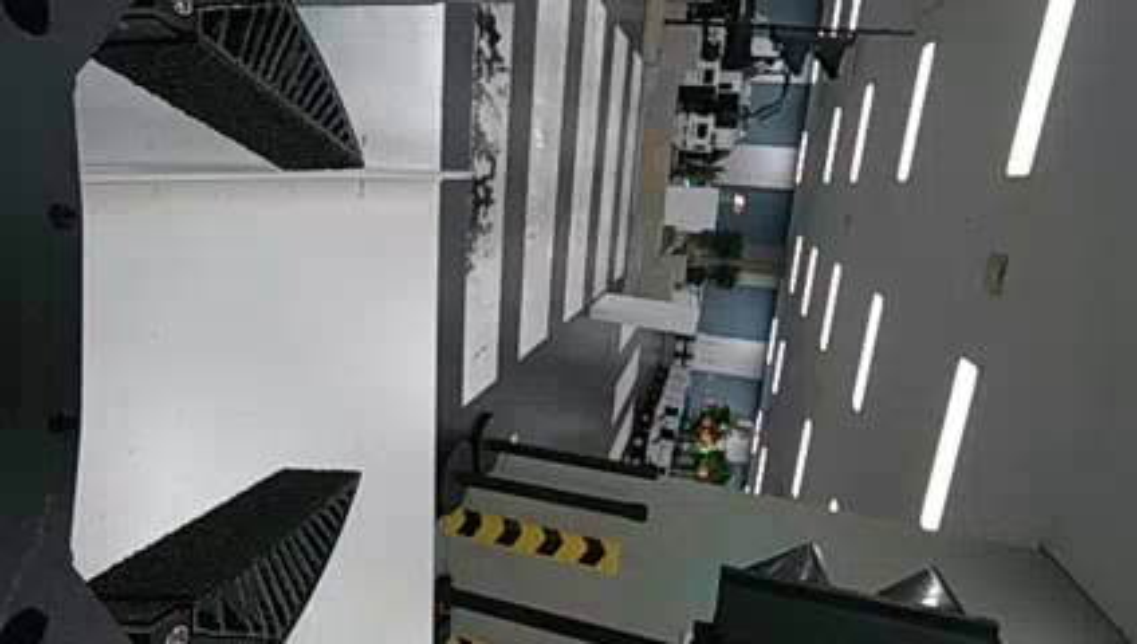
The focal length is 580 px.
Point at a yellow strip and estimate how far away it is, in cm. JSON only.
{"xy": [569, 554], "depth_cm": 246.4}
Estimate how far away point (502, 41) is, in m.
2.528
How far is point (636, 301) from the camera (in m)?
5.330
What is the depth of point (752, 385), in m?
14.203
